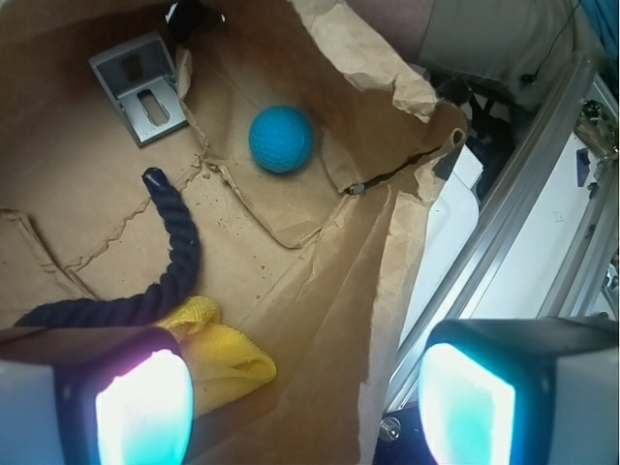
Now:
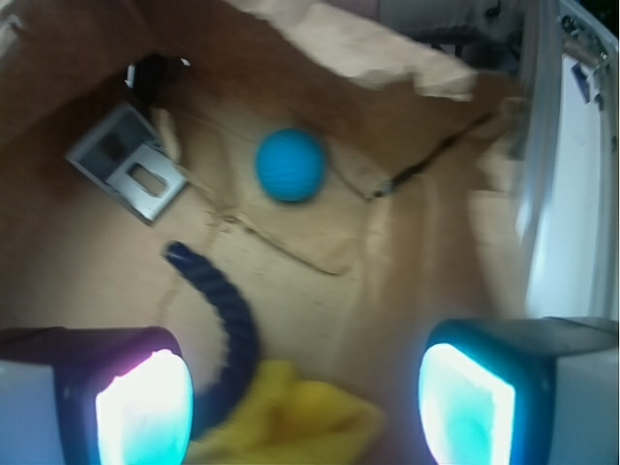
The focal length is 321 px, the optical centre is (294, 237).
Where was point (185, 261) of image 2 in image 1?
[159, 187]
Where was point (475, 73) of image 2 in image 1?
[440, 101]
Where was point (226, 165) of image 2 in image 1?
[226, 119]
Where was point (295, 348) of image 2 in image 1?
[229, 298]
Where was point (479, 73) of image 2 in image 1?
[442, 101]
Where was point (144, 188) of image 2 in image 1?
[147, 114]
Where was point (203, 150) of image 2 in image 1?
[211, 100]
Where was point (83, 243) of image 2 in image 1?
[77, 142]
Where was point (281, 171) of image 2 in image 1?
[270, 141]
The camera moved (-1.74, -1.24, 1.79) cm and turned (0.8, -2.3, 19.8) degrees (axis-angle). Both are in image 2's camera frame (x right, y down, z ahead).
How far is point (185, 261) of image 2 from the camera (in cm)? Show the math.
In image 1: (159, 187)
Lens distortion: small
Without the rotation = (159, 187) rotated by (-0.8, 2.3, -19.8) degrees = (166, 238)
Parallax in y = 238 − 261 = -23 px
Pixels from centre = 238 − 237 = 1 px
Depth = (focal length × move down − pixels from centre × move ahead) / parallax = (321 × (-1.24) − 1 × 1.79) / (-23) = (-398.04 − 1.79) / (-23) = -399.83 / (-23) = 17.4 cm
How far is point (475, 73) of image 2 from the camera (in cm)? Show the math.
In image 1: (440, 101)
Lens distortion: too large to triangulate
Depth ≈ 9.0 cm
